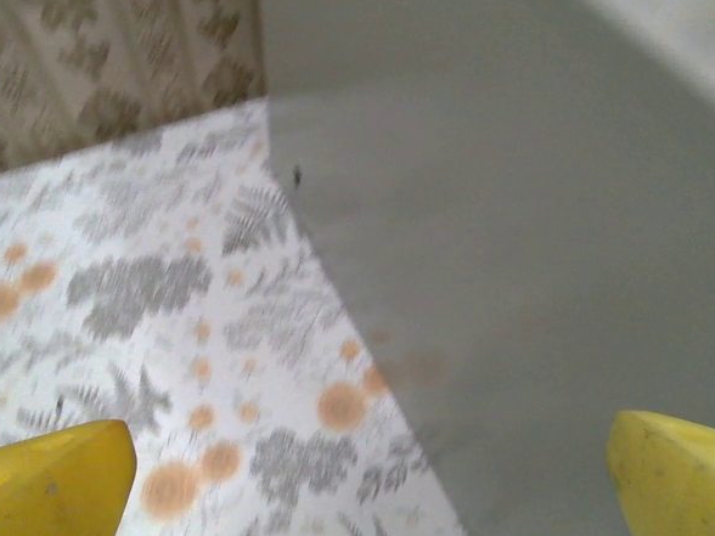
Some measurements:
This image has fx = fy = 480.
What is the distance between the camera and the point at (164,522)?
Approximately 0.35 m.

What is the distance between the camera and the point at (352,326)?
Approximately 0.45 m.

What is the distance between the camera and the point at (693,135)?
Approximately 0.12 m.

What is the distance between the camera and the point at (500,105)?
Approximately 0.17 m.

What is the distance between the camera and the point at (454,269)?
Approximately 0.25 m.

